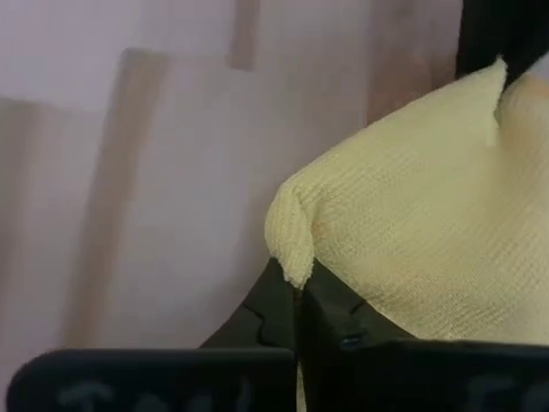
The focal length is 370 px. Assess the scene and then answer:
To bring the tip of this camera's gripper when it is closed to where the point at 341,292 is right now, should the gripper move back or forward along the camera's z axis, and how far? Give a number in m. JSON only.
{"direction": "back", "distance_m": 0.028}

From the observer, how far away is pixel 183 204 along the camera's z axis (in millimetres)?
113

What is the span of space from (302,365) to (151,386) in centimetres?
5.5

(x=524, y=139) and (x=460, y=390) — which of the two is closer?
(x=460, y=390)

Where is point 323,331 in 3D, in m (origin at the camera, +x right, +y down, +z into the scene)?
(0.009, 0.023, 0.069)

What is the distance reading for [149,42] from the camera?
0.121m

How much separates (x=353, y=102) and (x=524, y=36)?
6.9 cm

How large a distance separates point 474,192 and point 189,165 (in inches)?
3.82

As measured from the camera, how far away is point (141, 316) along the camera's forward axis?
103mm

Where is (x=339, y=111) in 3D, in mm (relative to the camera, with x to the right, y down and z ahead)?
(23, -34, 134)

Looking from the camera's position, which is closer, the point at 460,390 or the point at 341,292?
the point at 460,390

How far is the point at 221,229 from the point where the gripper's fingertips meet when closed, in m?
0.023

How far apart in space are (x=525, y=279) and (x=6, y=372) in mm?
155

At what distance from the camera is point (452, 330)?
12.0 cm

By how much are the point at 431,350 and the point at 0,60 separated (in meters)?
0.137

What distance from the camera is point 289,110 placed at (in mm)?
128

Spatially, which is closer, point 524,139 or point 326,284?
point 326,284

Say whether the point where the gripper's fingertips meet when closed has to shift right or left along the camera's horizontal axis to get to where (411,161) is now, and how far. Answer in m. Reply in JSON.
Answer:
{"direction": "right", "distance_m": 0.043}

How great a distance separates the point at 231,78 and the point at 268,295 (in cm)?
7.9

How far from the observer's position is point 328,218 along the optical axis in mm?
120

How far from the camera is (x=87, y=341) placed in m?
0.099

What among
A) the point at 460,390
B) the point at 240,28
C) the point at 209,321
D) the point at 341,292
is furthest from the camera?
the point at 240,28

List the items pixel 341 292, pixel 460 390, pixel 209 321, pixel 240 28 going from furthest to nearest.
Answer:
pixel 240 28 → pixel 209 321 → pixel 341 292 → pixel 460 390

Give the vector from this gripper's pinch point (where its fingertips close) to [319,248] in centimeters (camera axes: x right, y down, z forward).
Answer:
(1.1, -0.5, 1.0)

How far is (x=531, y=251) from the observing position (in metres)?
0.125

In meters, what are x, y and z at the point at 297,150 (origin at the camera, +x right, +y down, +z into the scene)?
(0.008, -0.019, 0.126)

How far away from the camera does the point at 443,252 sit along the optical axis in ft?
0.407
